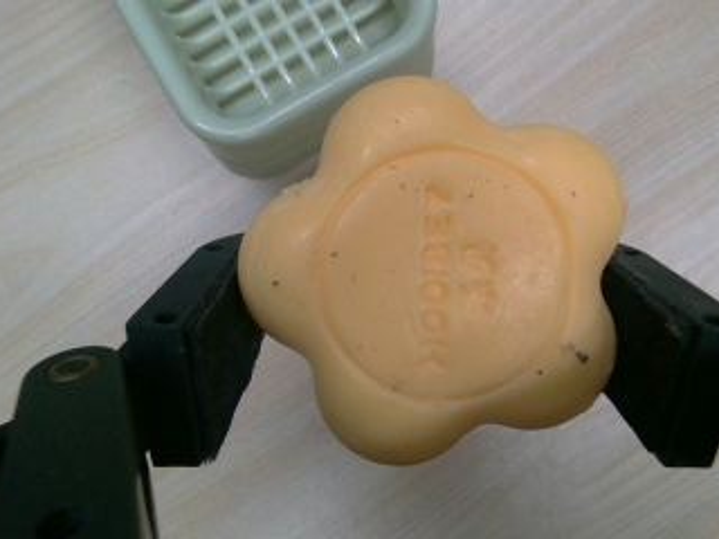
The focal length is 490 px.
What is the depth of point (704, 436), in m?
0.073
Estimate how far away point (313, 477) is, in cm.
16.3
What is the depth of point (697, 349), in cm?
6.8
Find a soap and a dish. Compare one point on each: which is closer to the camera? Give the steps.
Soap: pixel (432, 263), depth: about 7.4 cm
Dish: pixel (281, 68), depth: about 15.6 cm
Depths: 7.4 < 15.6
Closer to the camera: soap
